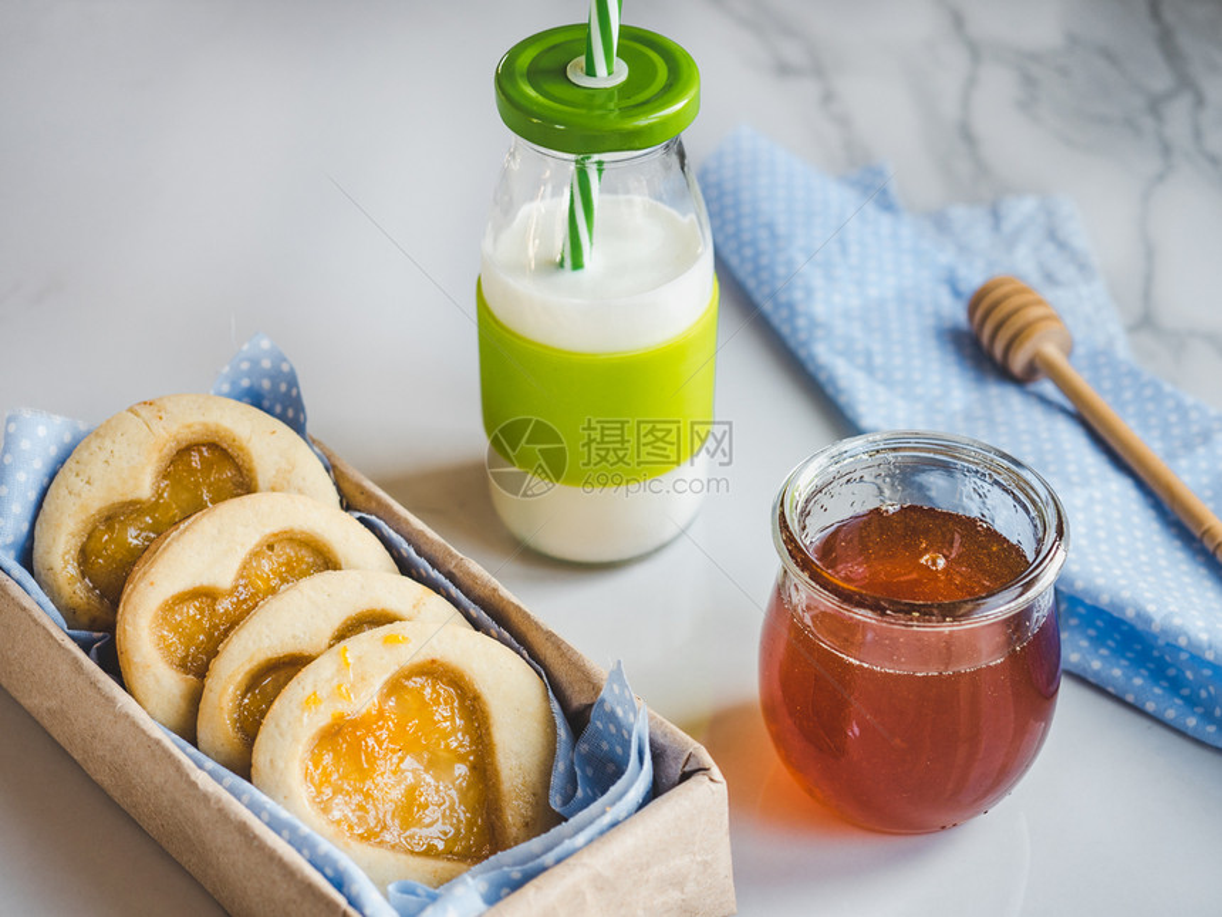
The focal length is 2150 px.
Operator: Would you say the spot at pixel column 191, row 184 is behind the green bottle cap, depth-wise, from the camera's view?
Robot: Yes.
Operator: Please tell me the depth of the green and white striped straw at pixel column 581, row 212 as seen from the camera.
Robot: Roughly 55.7 cm from the viewpoint.
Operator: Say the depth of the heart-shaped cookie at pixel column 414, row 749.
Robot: Its depth is about 50.4 cm.
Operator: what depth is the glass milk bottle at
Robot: The depth is 55.6 cm.
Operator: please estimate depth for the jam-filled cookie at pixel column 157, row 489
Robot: About 55.3 cm from the camera.
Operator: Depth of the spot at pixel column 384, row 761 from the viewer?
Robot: 50.2 cm, roughly.
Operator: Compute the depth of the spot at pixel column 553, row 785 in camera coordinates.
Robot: Looks like 50.6 cm.
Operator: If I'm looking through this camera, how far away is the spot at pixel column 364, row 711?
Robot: 50.2 cm or so.
